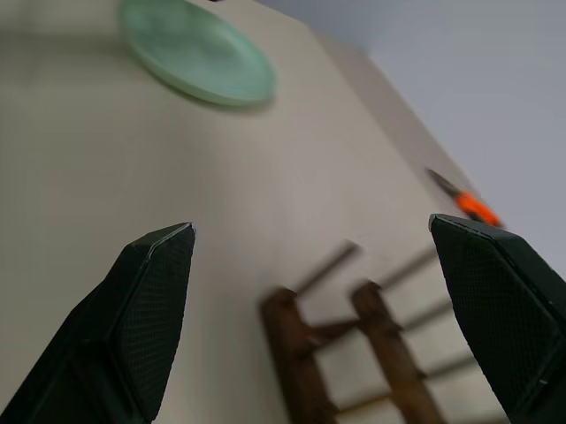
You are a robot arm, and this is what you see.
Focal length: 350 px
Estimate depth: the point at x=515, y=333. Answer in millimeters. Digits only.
66
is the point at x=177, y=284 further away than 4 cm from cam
Yes.
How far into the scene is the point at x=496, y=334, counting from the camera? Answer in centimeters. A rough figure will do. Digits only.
7
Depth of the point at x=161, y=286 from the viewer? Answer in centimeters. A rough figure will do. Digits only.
8
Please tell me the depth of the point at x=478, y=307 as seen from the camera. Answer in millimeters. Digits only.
79
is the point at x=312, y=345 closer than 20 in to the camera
Yes.
